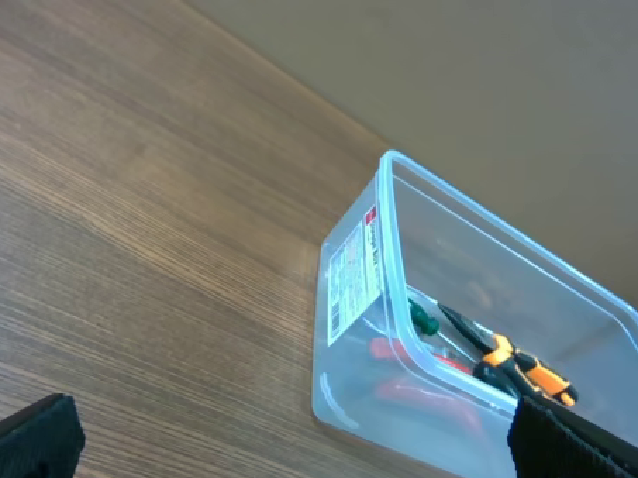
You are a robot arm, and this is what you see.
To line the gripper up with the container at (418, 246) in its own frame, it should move 3.9 inches right and 3.5 inches down.
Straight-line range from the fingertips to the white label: 8.2 inches.
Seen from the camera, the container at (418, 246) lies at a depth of 15.1 inches.
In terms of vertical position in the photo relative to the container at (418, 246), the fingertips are further down.
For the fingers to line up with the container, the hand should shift 3.9 inches right.
